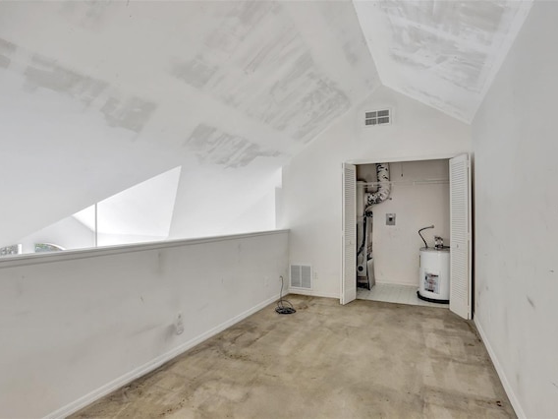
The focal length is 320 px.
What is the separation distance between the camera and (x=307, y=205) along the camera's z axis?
5.21m

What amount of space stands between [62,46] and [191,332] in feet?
8.31

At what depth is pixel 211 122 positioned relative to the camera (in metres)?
3.39

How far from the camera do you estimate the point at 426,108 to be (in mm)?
4547

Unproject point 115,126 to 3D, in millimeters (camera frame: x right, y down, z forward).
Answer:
(-1385, -703, 2743)

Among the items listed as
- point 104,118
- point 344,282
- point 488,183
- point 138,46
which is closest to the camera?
point 138,46

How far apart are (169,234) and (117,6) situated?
12.7 feet

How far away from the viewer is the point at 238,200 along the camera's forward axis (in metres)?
5.89

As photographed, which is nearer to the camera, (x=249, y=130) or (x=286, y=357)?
(x=286, y=357)

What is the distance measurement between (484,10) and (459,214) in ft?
8.95

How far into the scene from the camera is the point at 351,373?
8.76ft

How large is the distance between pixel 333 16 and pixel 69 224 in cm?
715

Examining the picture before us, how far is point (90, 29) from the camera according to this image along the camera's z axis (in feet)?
6.38

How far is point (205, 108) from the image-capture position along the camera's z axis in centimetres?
313

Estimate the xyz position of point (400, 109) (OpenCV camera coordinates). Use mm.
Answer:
(1769, -1452, 4719)

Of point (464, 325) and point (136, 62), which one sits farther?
point (464, 325)

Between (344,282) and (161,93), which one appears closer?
(161,93)

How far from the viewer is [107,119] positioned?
2.63 m

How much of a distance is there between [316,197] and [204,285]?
247cm

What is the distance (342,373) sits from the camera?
267 centimetres

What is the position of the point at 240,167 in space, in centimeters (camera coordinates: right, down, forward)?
(-57, -61, 475)

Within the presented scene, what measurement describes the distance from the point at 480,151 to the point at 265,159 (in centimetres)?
279

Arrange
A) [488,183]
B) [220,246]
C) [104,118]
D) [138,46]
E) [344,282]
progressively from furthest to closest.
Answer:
[344,282]
[220,246]
[488,183]
[104,118]
[138,46]
